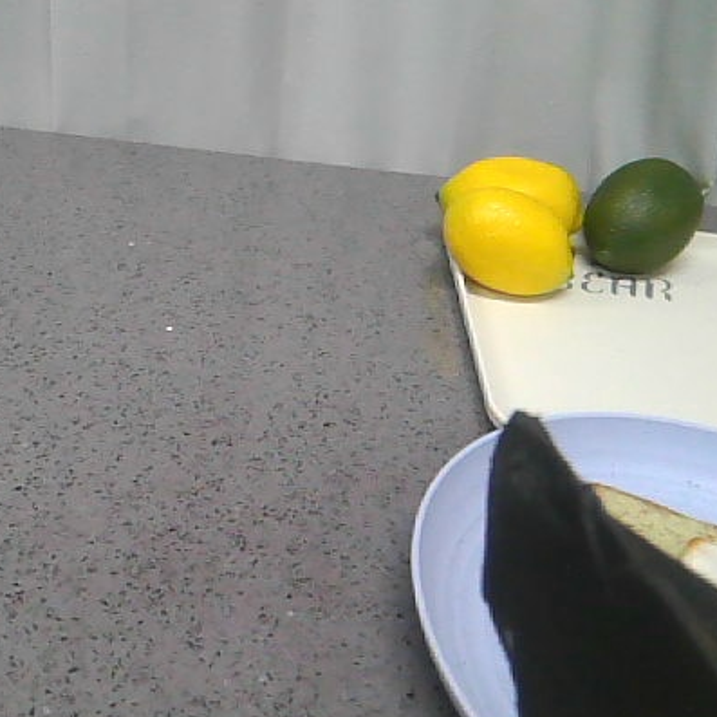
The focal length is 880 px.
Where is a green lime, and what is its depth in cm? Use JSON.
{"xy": [642, 215], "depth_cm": 54.8}
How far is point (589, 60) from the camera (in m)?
0.664
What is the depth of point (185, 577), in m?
0.336
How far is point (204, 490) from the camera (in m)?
0.378
